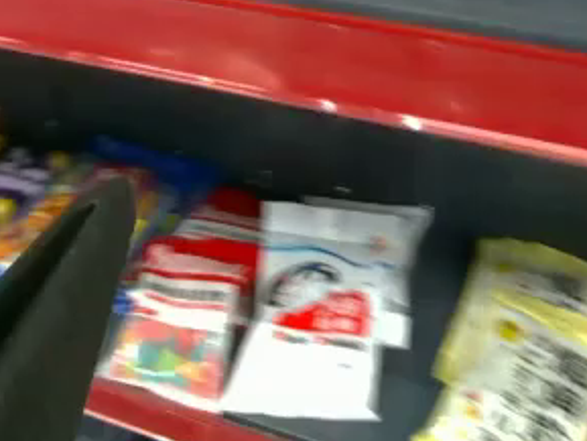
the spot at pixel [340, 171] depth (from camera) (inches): 29.7
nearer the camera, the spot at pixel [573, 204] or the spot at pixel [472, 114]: spot at pixel [472, 114]
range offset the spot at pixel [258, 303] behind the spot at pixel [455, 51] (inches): 15.5
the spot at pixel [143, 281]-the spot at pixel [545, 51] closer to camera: spot at pixel [545, 51]
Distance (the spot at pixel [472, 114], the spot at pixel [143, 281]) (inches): 19.4
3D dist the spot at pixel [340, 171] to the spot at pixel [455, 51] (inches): 19.7
